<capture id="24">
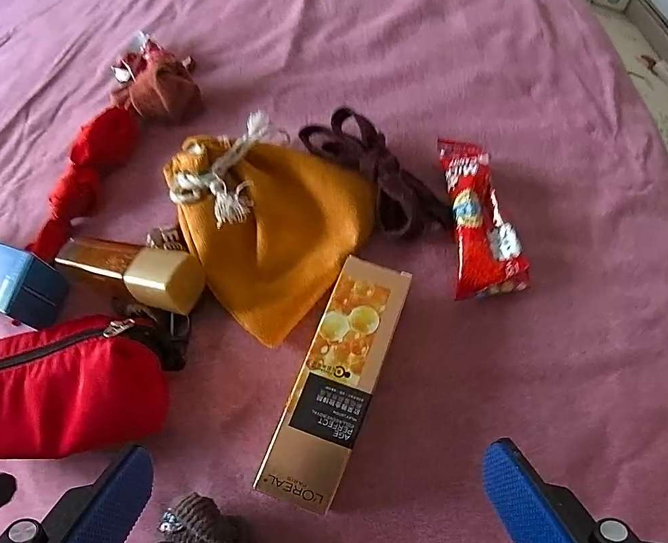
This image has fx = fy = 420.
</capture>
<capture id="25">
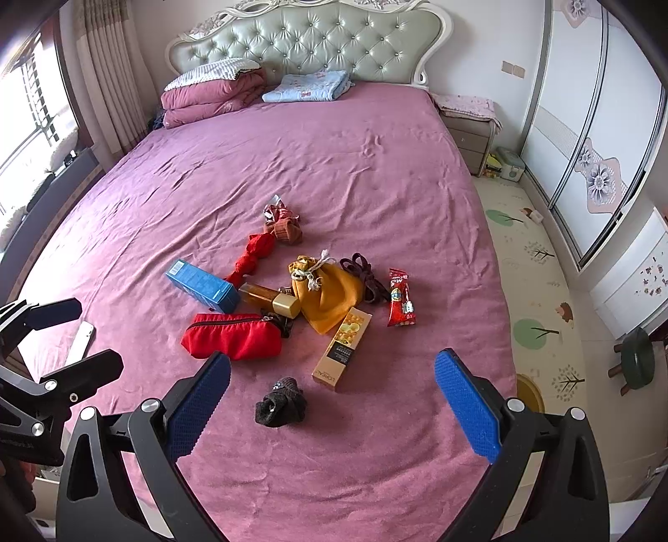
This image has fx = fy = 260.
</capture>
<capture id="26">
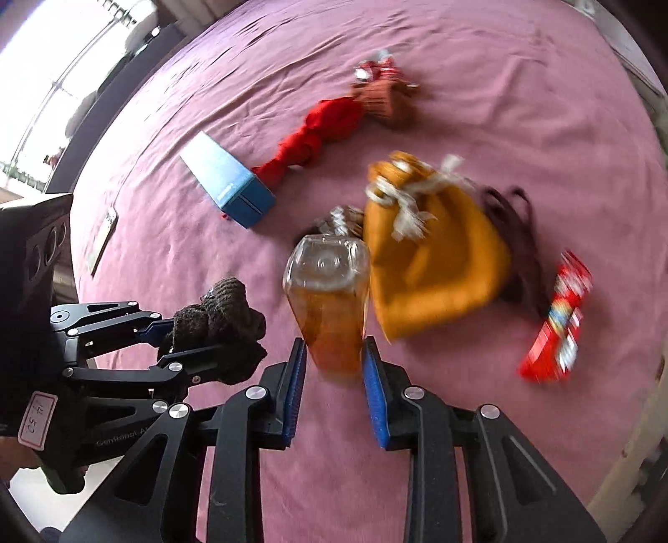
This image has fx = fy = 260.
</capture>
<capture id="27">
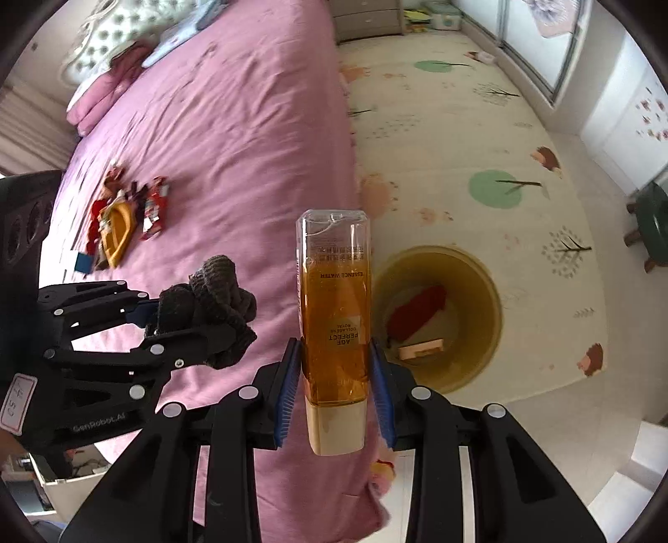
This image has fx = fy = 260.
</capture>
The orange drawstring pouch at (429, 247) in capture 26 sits 6.8 inches from the camera.
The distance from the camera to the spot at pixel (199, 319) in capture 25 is 15.6 inches.
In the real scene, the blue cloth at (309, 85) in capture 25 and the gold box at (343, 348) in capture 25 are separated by 58.9 inches, point to point.
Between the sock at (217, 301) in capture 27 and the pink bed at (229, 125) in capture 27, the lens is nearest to the sock.
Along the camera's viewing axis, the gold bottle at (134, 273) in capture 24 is 8.3 inches out.
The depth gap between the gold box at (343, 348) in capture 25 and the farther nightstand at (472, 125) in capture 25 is 34.6 inches.
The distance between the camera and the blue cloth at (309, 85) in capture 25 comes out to 46.6 inches.
